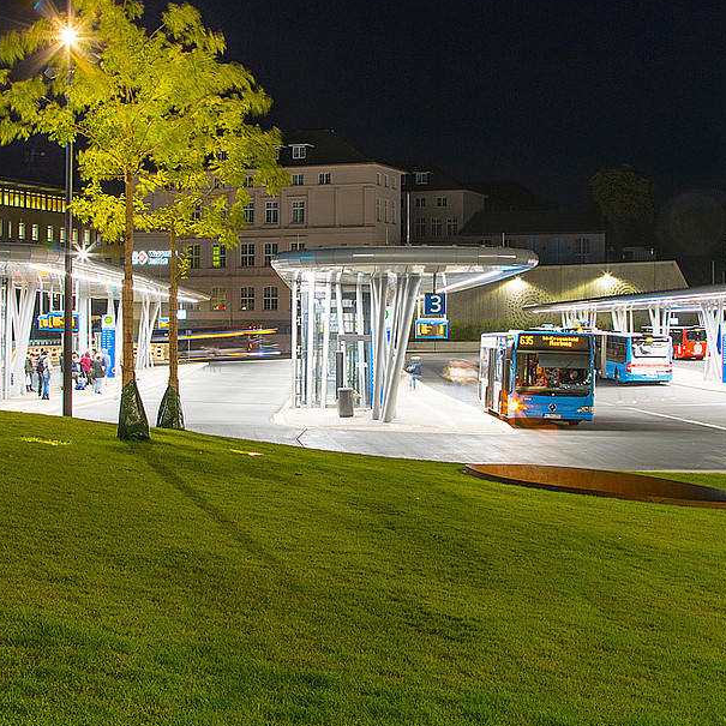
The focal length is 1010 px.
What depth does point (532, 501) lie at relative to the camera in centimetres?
1295

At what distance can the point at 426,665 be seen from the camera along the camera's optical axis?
6063mm

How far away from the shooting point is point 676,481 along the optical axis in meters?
15.4

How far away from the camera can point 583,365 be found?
27658mm

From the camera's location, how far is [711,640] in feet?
23.7

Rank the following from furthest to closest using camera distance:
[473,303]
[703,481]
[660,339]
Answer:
1. [473,303]
2. [660,339]
3. [703,481]

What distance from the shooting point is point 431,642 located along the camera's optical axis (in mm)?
6500

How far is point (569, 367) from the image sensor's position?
90.8 feet

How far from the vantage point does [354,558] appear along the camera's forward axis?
863 cm

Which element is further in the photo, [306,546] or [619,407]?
[619,407]

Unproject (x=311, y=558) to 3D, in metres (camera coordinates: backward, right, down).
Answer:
(-8.44, -0.43, 1.61)

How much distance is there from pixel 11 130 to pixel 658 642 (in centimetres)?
1218

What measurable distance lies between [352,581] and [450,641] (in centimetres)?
141

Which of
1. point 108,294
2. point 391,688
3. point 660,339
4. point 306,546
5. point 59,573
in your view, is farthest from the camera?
point 660,339

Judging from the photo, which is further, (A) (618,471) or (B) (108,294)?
(B) (108,294)

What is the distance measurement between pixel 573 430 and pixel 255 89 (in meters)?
13.9

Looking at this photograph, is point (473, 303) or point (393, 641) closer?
point (393, 641)

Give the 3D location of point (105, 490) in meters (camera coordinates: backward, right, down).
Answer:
(-10.60, -2.71, 1.33)

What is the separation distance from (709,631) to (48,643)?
457 cm

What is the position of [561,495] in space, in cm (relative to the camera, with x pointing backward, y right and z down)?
(-1389, 265, 176)

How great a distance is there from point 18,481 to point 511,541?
16.5 feet

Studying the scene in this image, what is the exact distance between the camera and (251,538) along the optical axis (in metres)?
9.02

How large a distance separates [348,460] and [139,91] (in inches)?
265
